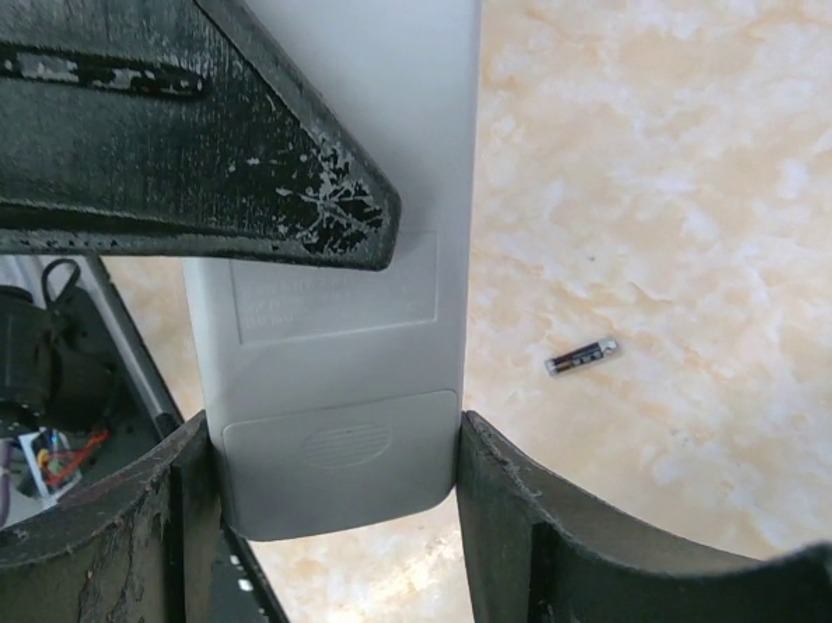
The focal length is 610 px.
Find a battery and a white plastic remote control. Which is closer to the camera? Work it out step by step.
Battery: pixel (604, 349), depth ≈ 36.3 cm
White plastic remote control: pixel (331, 346), depth ≈ 11.3 cm
Comparison: 11.3 < 36.3
Closer: white plastic remote control
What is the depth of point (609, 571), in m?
0.060
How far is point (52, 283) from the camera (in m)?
0.533
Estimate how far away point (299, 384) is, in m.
0.116
